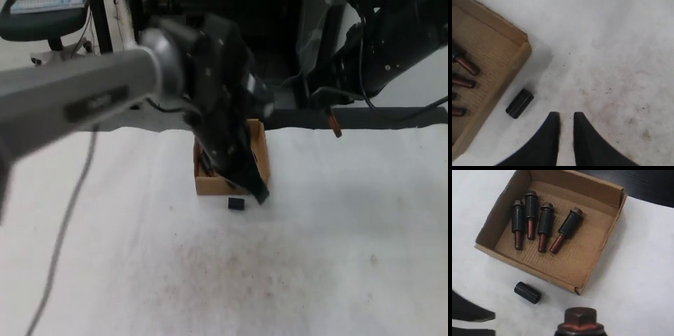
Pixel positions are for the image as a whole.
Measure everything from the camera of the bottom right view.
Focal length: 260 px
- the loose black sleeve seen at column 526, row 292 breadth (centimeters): 1.9
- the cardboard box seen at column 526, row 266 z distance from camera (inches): 13.3
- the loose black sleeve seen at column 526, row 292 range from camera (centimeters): 35.2
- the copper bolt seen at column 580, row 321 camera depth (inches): 4.2
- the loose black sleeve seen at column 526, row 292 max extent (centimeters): 3.8
